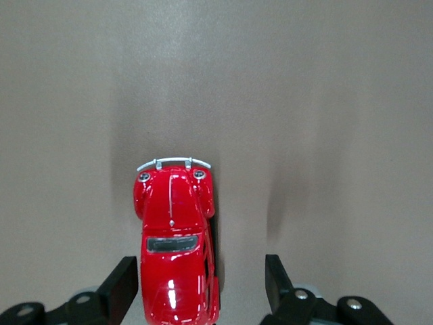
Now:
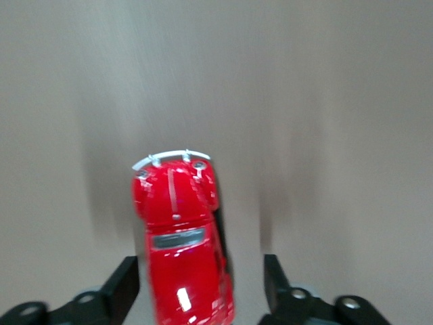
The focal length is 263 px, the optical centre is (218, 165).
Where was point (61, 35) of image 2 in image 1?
[123, 238]
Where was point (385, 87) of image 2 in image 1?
[405, 313]
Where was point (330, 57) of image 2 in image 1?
[358, 282]
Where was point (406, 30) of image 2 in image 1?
out of view
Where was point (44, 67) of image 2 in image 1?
[105, 262]
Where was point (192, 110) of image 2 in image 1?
[227, 312]
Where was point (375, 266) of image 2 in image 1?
out of view
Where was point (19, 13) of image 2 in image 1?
[91, 217]
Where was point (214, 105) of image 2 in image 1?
[246, 311]
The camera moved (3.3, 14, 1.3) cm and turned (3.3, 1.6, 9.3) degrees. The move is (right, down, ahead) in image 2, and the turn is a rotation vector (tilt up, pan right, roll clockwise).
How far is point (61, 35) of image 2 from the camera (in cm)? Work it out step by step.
Same point in image 1: (123, 238)
Lens distortion: small
Without the rotation = (123, 238) rotated by (-3.3, -1.6, -9.3) degrees = (127, 271)
Disparity in y = 271 - 35 = 236 px
Pixels from centre = 271 - 165 = 106 px
Depth = (focal length × move down - pixels from centre × move ahead) / disparity = (263 × 14 - 106 × 1.3) / 236 = (3682 - 137.8) / 236 = 3544.2 / 236 = 15.0 cm
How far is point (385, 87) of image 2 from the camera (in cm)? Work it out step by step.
Same point in image 1: (405, 313)
Lens distortion: small
Without the rotation = (405, 313) rotated by (-3.3, -1.6, -9.3) degrees = (422, 298)
Disparity in y = 298 - 87 = 211 px
Pixels from centre = 298 - 165 = 133 px
Depth = (focal length × move down - pixels from centre × move ahead) / disparity = (263 × 14 - 133 × 1.3) / 211 = (3682 - 172.9) / 211 = 3509.1 / 211 = 16.6 cm
